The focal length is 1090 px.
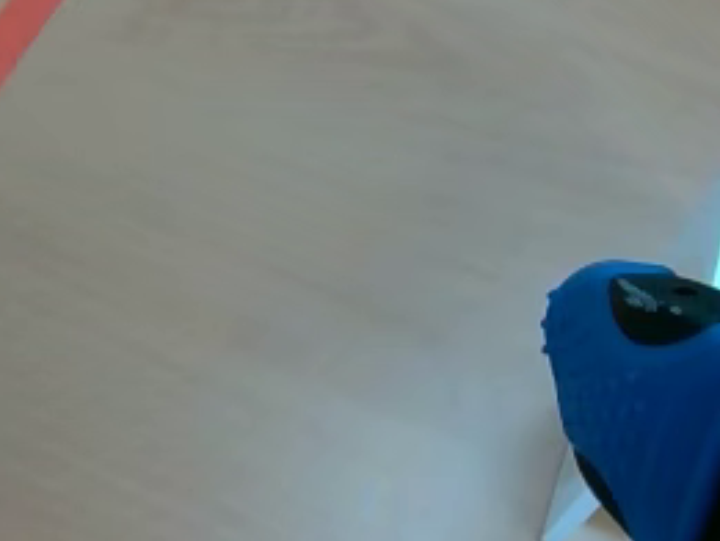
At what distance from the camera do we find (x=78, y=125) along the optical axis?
391mm

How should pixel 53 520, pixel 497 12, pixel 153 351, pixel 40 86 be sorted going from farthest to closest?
pixel 497 12 → pixel 40 86 → pixel 153 351 → pixel 53 520

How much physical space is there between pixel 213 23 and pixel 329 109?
0.061m

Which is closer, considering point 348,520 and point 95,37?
point 348,520

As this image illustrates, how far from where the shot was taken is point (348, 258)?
0.374 m

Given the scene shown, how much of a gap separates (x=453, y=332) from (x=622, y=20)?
6.29 inches

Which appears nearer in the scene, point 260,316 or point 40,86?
point 260,316

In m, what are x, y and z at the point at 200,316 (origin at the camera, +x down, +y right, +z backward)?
(0.015, -0.054, -0.356)

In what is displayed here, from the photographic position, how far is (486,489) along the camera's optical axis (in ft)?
1.105

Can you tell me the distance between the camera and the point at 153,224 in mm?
372

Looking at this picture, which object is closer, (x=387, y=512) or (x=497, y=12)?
(x=387, y=512)

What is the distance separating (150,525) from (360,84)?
0.186 meters

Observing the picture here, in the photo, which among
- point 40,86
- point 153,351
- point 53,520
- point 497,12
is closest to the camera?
point 53,520

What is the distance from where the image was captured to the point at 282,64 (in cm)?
41.4

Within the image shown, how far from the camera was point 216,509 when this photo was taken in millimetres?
323

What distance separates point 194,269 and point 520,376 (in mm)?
113

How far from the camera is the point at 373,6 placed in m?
0.434

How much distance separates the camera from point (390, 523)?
0.328 meters

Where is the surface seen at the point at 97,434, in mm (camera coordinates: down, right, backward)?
(51, -82, -331)

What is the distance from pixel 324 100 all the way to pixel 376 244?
0.213 ft

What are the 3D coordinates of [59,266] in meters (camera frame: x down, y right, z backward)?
(-0.001, -0.103, -0.360)

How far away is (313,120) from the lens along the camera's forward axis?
402mm

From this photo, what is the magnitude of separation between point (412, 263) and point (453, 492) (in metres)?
0.081
